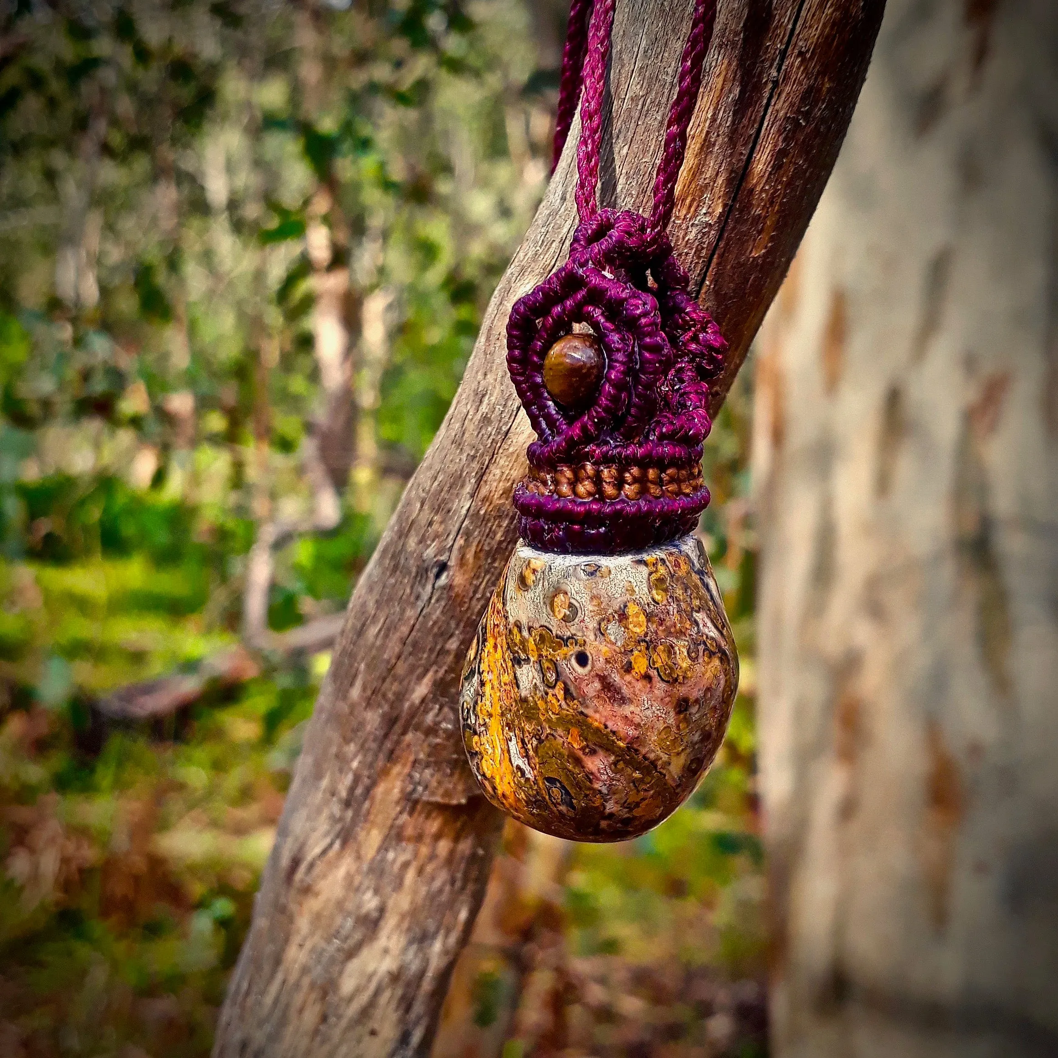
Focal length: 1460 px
Q: Estimate how far from the lens the polished stone pendant is.
A: 14.0 cm
Q: Depth estimate for the point at (332, 778), please.
A: 18.5 cm
Q: distance camera the round brown bead
A: 13.9 cm
Q: What depth would a depth sensor at the camera report for the macrame knot?
A: 14.2 cm
Q: Camera distance of the copper bead row?
A: 14.1 cm
Q: How far does the macrame knot seen at (634, 397) sit from the round brown bead seen at (573, 369)?
A: 0.7 cm
Q: the point at (824, 83) vs the point at (414, 649), which is further away
A: The point at (414, 649)
Q: At what distance from the camera does the point at (512, 468) appear?
A: 16.2 cm
